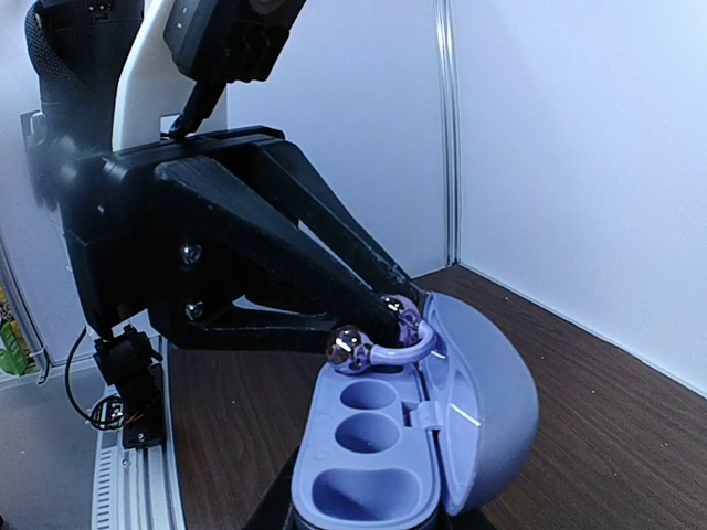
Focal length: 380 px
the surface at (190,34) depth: 0.083 m
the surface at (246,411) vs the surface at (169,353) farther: The surface at (169,353)
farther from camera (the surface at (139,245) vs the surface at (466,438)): The surface at (139,245)
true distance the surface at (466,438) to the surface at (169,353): 0.709 m
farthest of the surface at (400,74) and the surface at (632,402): The surface at (400,74)
